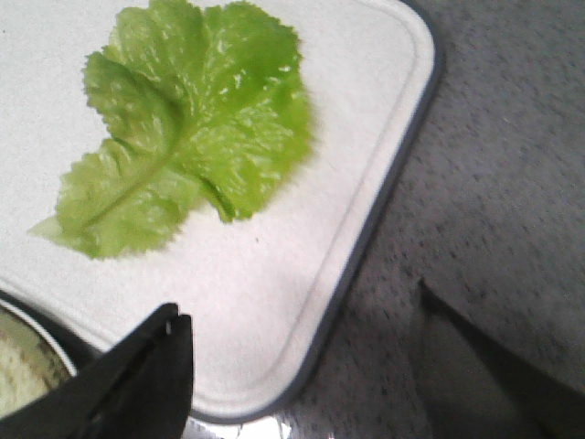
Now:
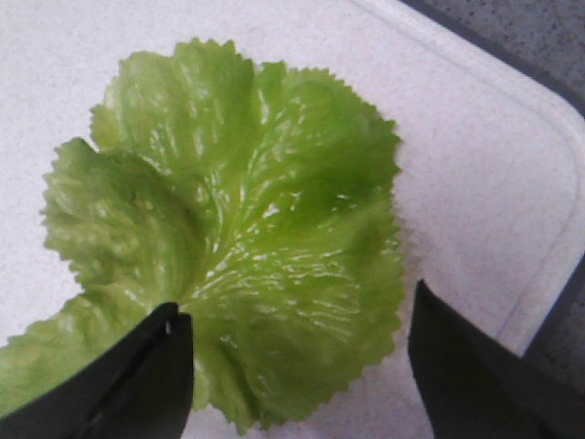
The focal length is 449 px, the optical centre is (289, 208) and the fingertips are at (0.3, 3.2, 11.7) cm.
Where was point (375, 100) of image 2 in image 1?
[279, 17]
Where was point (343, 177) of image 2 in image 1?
[265, 63]
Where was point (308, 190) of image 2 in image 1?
[244, 74]
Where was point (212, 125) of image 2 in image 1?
[178, 43]
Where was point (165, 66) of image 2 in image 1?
[145, 12]
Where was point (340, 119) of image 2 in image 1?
[256, 26]
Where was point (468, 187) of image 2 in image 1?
[347, 61]
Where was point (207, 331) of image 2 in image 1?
[192, 167]
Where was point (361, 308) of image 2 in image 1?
[285, 135]
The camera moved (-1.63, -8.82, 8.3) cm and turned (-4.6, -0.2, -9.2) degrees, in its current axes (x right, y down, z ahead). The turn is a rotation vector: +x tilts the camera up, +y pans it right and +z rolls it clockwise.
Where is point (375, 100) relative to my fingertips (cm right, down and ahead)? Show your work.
Same point in image 1: (279, 17)
Lens distortion: small
Corrected for the turn = (279, 17) rotated by (4.6, 0.2, 9.2) degrees = (315, -26)
Parallax in y = -26 − 100 = -126 px
Pixels from centre = -26 − 208 = -234 px
Depth = (focal length × move down − pixels from centre × move ahead) / parallax = (449 × (-8.82) − (-234) × 8.3) / (-126) = (-3960.18 − (-1942.2)) / (-126) = -2017.98 / (-126) = 16.0 cm
Right of the camera = (x − centre x) × depth / focal length = (375 − 289) × 16.0 / 449 = 3.1 cm
Down from the camera = (y − centre y) × depth / focal length = (100 − 208) × 16.0 / 449 = -3.8 cm
Offset = (right, down, depth) − fingertips = (3.1, -3.8, 16.0) − (0.3, 3.2, 11.7) = (2.8, -7.0, 4.3) cm
Between the fingers? no
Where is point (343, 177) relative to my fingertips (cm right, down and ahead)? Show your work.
Same point in image 1: (265, 63)
Lens distortion: small
Corrected for the turn = (265, 63) rotated by (4.6, 0.2, 9.2) degrees = (293, 20)
Parallax in y = 20 − 177 = -157 px
Pixels from centre = 20 − 208 = -188 px
Depth = (focal length × move down − pixels from centre × move ahead) / parallax = (449 × (-8.82) − (-188) × 8.3) / (-157) = (-3960.18 − (-1560.4)) / (-157) = -2399.78 / (-157) = 15.3 cm
Right of the camera = (x − centre x) × depth / focal length = (343 − 289) × 15.3 / 449 = 1.8 cm
Down from the camera = (y − centre y) × depth / focal length = (177 − 208) × 15.3 / 449 = -1.1 cm
Offset = (right, down, depth) − fingertips = (1.8, -1.1, 15.3) − (0.3, 3.2, 11.7) = (1.5, -4.3, 3.6) cm
Between the fingers? no
